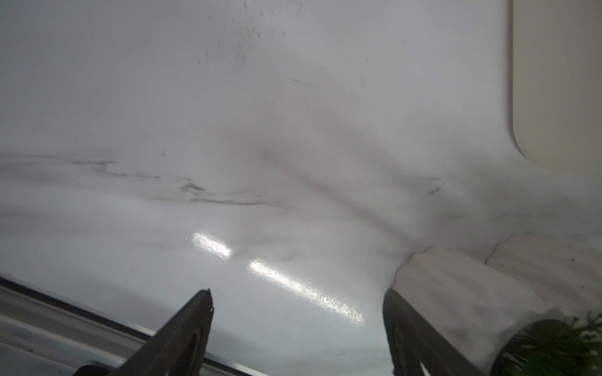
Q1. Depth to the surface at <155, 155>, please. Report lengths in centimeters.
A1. 15.4

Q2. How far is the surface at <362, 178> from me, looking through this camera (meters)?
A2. 0.179

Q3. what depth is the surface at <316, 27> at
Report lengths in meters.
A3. 0.162

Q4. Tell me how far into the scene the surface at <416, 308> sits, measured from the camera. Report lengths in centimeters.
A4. 16.0

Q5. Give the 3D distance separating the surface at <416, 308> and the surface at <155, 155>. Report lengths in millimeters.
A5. 223

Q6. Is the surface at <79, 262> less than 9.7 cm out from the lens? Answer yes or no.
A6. No.

